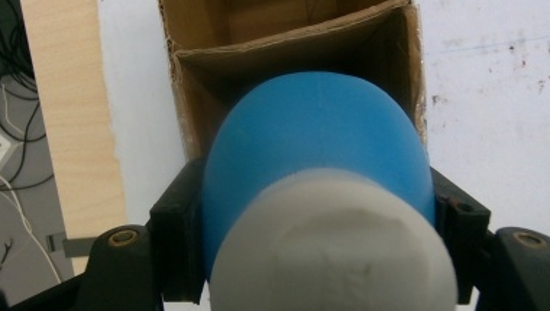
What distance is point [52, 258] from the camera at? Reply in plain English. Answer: Somewhere near 1.061 metres.
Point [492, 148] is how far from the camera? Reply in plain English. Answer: Around 0.280 metres.
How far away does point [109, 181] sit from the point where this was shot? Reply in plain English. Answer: The depth is 0.331 metres.
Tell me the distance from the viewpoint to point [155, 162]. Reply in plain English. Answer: About 0.307 metres.
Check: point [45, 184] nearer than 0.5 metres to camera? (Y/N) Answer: N
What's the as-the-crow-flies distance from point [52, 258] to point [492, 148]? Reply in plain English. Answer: It's about 1.283 metres.
